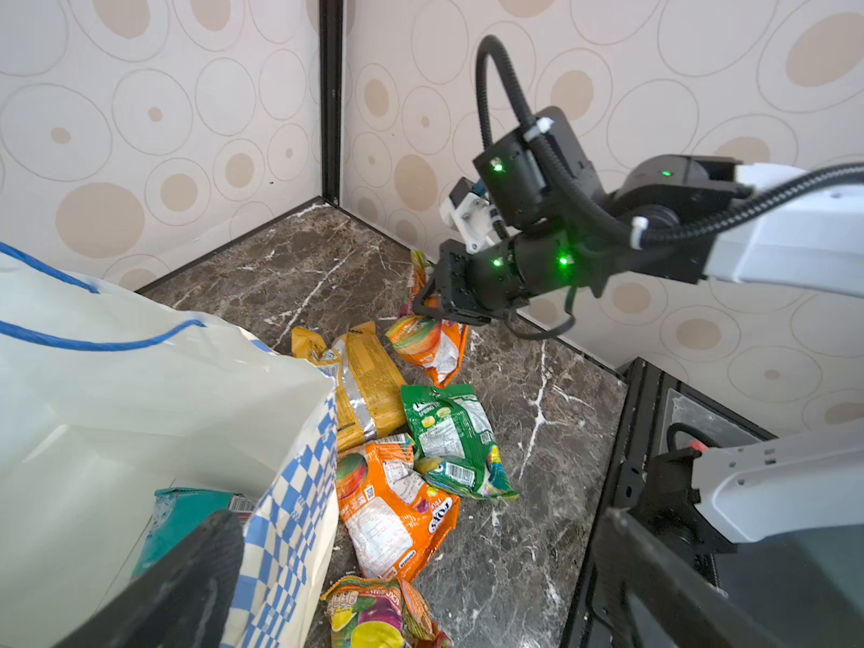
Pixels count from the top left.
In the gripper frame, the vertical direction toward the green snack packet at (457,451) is down.
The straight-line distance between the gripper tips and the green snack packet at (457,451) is 15.1 inches.
